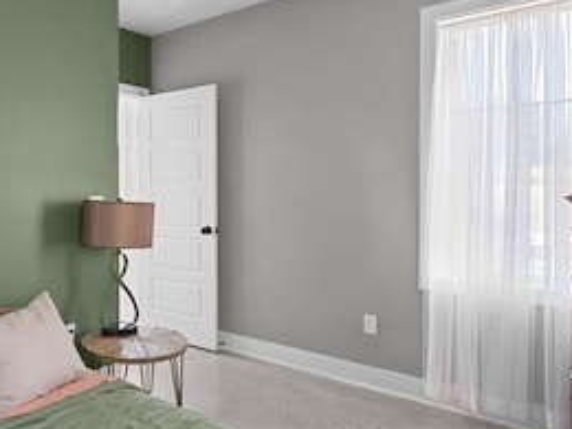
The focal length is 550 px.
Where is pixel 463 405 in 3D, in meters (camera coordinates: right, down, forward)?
(0.92, 1.07, 3.61)

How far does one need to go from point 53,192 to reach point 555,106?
2719mm

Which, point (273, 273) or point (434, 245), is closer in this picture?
point (434, 245)

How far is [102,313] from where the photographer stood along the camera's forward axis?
132 inches

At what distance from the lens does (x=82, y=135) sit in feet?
10.5

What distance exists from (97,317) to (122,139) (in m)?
2.15

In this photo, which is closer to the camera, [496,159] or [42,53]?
[42,53]

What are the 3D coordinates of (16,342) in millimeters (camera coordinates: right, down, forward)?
(-1117, 535, 2104)

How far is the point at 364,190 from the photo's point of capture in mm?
3950

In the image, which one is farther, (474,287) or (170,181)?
(170,181)

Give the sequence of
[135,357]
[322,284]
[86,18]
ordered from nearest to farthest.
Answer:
1. [135,357]
2. [86,18]
3. [322,284]

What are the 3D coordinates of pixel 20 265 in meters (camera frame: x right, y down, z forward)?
(-1.48, 0.29, 2.82)

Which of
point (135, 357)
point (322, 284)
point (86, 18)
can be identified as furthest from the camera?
point (322, 284)

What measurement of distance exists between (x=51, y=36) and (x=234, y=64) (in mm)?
1730

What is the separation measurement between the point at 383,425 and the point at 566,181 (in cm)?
159

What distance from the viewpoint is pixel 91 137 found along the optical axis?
327 cm

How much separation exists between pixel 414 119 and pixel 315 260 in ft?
3.82

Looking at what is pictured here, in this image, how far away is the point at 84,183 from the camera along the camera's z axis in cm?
324

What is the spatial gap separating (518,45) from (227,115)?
202cm

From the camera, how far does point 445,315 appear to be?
3651 millimetres

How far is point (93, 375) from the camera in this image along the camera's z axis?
239cm

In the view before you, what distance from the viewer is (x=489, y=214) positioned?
348 cm

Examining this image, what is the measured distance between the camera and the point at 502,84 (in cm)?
341
